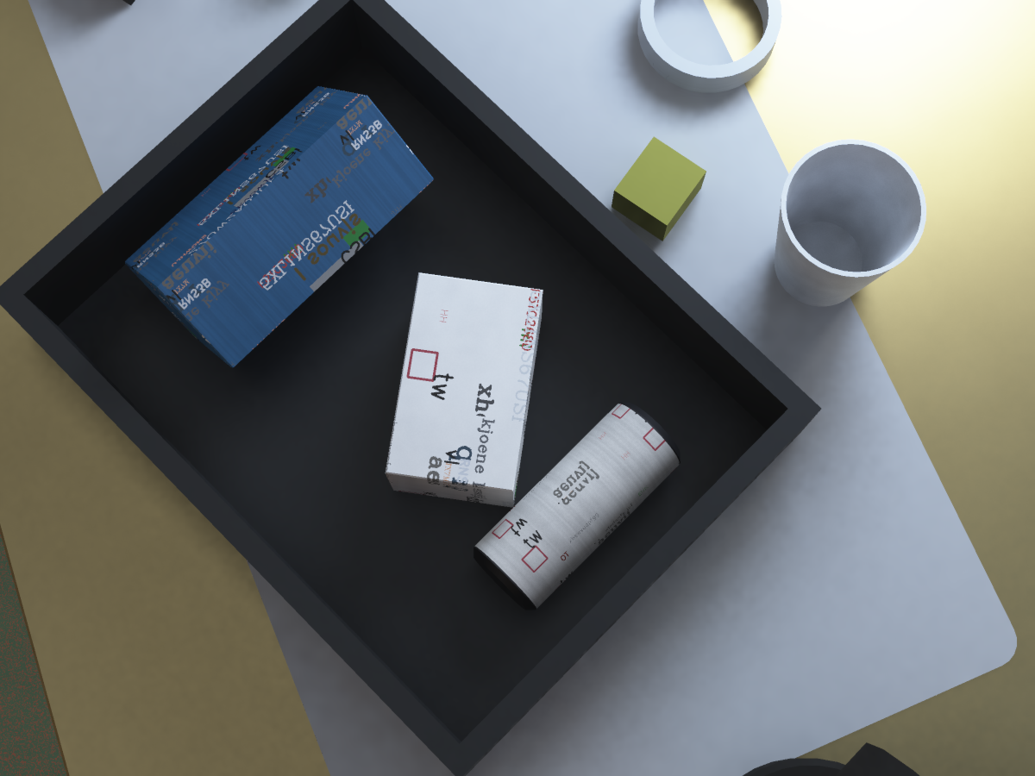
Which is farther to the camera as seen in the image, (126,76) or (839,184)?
(126,76)

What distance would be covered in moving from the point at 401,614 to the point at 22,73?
1.459 ft

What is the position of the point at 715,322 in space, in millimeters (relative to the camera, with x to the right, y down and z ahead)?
(118, -39, 946)

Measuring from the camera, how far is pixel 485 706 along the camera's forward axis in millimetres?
967

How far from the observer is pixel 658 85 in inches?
41.75

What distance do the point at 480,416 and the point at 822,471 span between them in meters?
0.226

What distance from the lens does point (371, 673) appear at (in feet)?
2.954

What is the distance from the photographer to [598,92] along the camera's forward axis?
105.9cm

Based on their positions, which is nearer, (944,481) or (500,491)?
(500,491)

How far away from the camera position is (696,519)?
92.0 centimetres

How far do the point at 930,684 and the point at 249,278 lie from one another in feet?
1.574

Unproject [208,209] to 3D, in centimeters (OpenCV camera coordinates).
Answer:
(-18.7, -10.8, 96.0)

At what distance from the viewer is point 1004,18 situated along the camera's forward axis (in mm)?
1071

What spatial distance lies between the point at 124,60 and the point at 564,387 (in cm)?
37.1

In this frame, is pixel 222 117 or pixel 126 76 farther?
pixel 126 76

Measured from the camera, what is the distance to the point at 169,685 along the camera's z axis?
973 mm

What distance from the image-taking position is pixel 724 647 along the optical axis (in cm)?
97.7

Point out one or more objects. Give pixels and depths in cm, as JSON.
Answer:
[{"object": "cup", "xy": [845, 220], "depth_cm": 102.3}]
